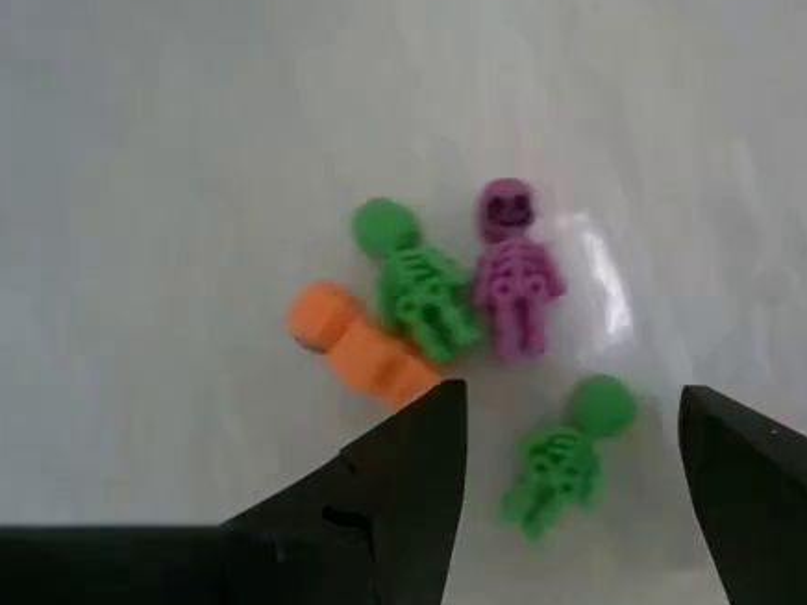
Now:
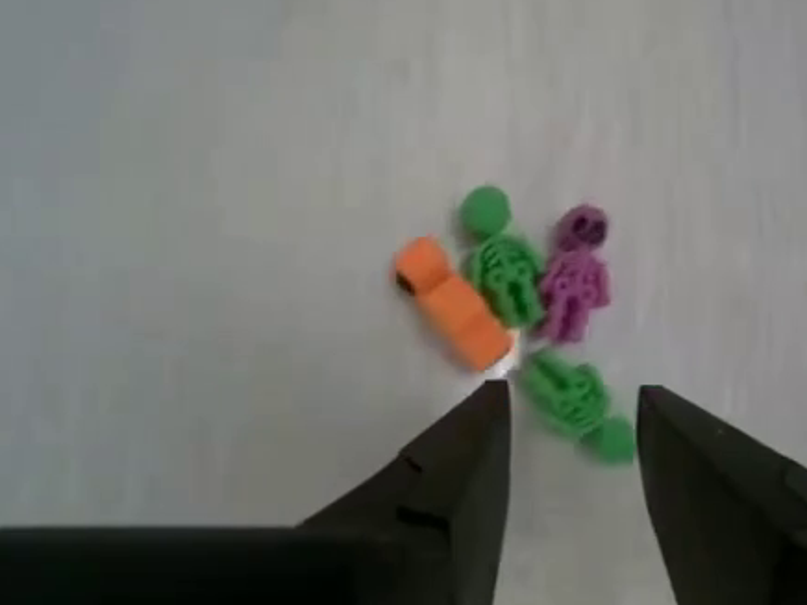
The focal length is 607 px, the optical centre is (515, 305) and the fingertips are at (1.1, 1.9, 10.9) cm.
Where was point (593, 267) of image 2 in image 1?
[532, 253]
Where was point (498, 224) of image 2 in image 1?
[398, 239]
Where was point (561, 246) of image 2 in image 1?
[487, 239]
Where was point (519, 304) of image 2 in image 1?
[440, 331]
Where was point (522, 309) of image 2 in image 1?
[446, 336]
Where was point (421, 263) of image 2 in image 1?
[315, 315]
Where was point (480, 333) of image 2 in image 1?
[394, 382]
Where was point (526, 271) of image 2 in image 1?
[440, 287]
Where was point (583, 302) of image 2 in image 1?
[534, 298]
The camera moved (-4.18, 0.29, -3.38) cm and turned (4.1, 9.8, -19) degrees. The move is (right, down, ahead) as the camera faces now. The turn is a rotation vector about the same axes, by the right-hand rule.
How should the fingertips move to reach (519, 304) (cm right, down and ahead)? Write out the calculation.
Match in image 1: (440, 331)
Lens distortion: small
With the camera's turn undone = (440, 331) rotated by (-4.1, -9.8, 19) degrees = (321, 331)
Shift in x = 321 - 519 = -198 px
Pixels from centre = 321 - 515 = -194 px
Depth = (focal length · move right - pixels from centre · move ahead) / shift = (607 · (-4.18) - (-194) · (-3.38)) / (-198) = (-2537.26 - 655.72) / (-198) = -3192.98 / (-198) = 16.1 cm
Right of the camera = (x - centre x) · depth / focal length = (519 - 515) · 16.1 / 607 = 0.1 cm
Down from the camera = (y - centre y) · depth / focal length = (304 - 305) · 16.1 / 607 = 0.0 cm
Offset = (right, down, depth) - fingertips = (0.1, 0.0, 16.1) - (1.1, 1.9, 10.9) = (-1.0, -1.9, 5.2) cm
If I closed now, would that point be between the fingertips? no
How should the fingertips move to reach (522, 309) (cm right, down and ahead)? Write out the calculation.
Match in image 1: (446, 336)
Lens distortion: small
With the camera's turn undone = (446, 336) rotated by (-4.1, -9.8, 19) degrees = (325, 338)
Shift in x = 325 - 522 = -197 px
Pixels from centre = 325 - 515 = -190 px
Depth = (focal length · move right - pixels from centre · move ahead) / shift = (607 · (-4.18) - (-190) · (-3.38)) / (-197) = (-2537.26 - 642.2) / (-197) = -3179.46 / (-197) = 16.1 cm
Right of the camera = (x - centre x) · depth / focal length = (522 - 515) · 16.1 / 607 = 0.2 cm
Down from the camera = (y - centre y) · depth / focal length = (309 - 305) · 16.1 / 607 = 0.1 cm
Offset = (right, down, depth) - fingertips = (0.2, 0.1, 16.1) - (1.1, 1.9, 10.9) = (-0.9, -1.8, 5.2) cm
If I closed now, would that point be between the fingertips? no
